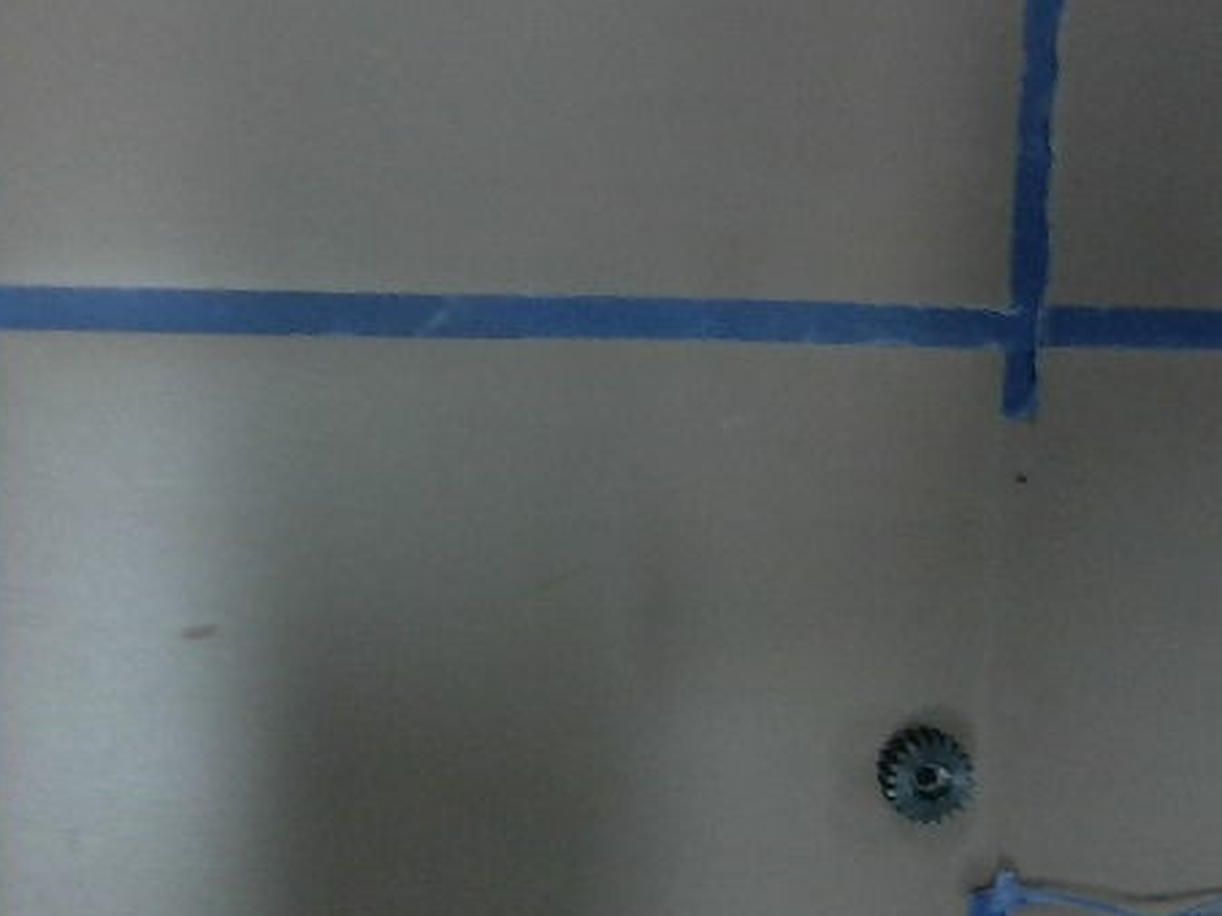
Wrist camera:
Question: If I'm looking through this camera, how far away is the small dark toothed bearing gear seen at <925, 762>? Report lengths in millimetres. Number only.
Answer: 301

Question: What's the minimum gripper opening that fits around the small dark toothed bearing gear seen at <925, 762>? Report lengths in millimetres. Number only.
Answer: 24

